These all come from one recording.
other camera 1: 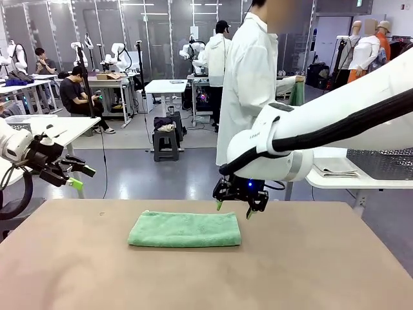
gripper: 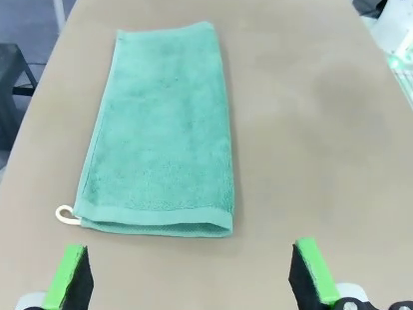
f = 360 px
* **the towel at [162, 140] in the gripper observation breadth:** 0.172 m.
